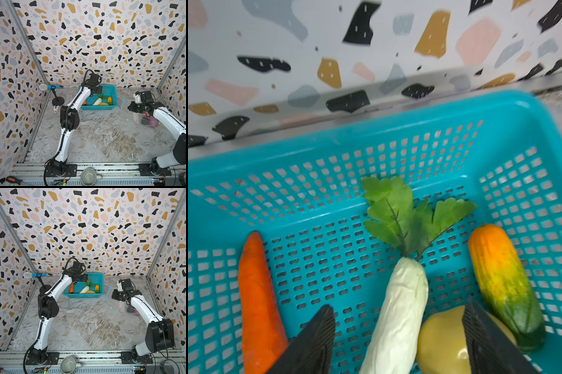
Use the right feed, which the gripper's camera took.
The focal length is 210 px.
(1) How deep is the white radish @ column 401, row 310 relative to the fingertips, in the gripper's pointing direction?
[A] 4 cm
[B] 6 cm
[C] 15 cm
[D] 10 cm
Solution: B
